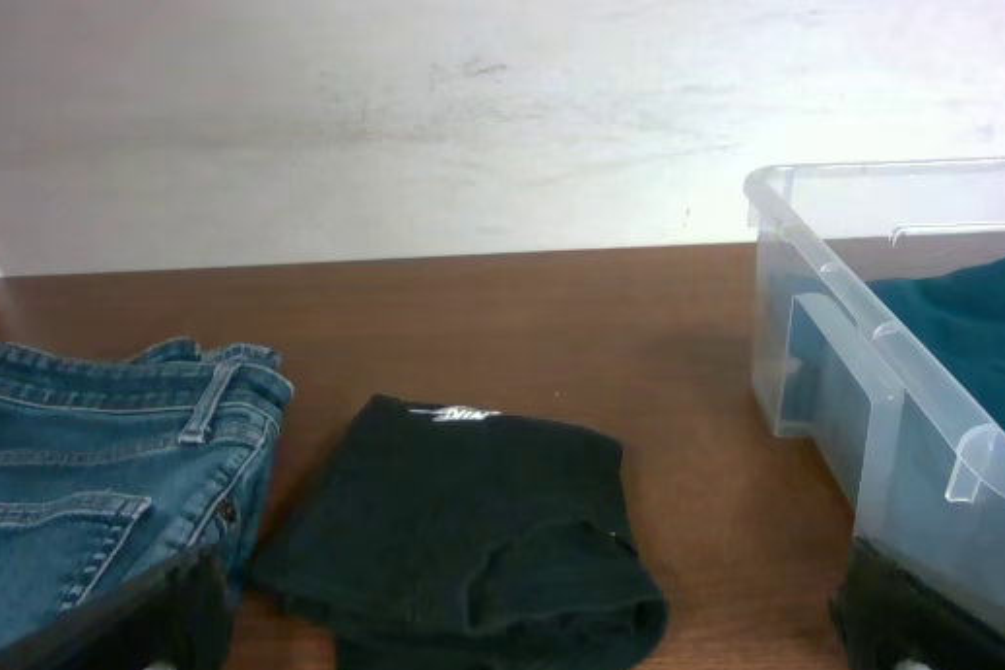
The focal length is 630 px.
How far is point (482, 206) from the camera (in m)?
0.62
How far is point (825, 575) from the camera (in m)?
0.29
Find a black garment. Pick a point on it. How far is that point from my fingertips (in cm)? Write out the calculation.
Where the fingertips would meet: pixel (533, 574), depth ≈ 9.5 cm
Black garment: pixel (470, 535), depth ≈ 28.0 cm
Forward = object depth - fingertip depth = 28.0 - 9.5 = 18.5 cm
Right of the fingertips ≈ -3.0 cm
Down from the fingertips ≈ 4.8 cm
Total distance = √(forward² + right² + down²) = √(18.5² + (-3.0)² + 4.8²) = 19.3 cm
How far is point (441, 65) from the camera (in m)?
0.55
